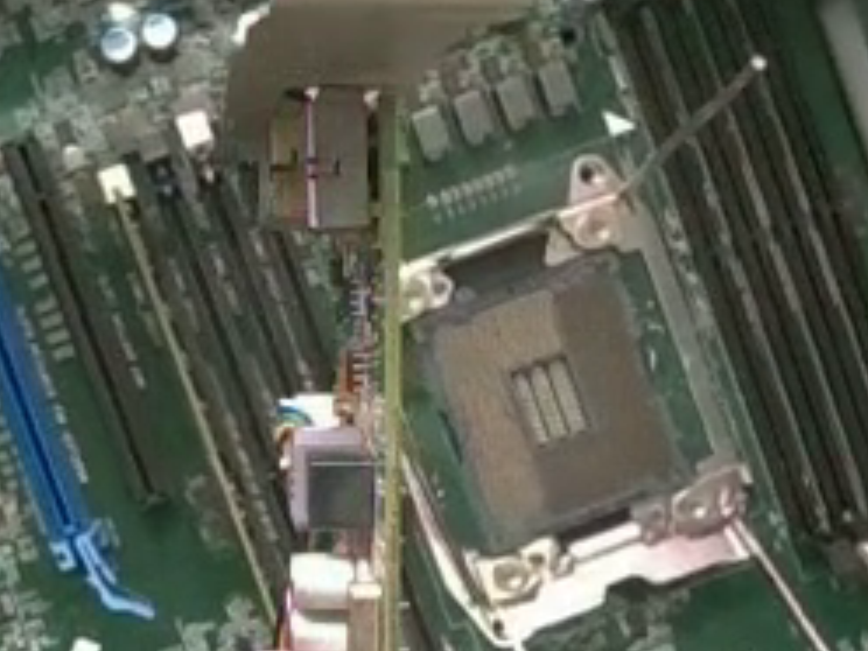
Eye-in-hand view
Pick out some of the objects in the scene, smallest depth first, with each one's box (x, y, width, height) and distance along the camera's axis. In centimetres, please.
- black RAM slot: [0, 136, 168, 368], 31.5 cm
- black RAM slot: [196, 164, 126, 228], 32.4 cm
- black RAM slot: [623, 10, 213, 529], 32.4 cm
- metal CPU socket: [413, 256, 277, 294], 32.7 cm

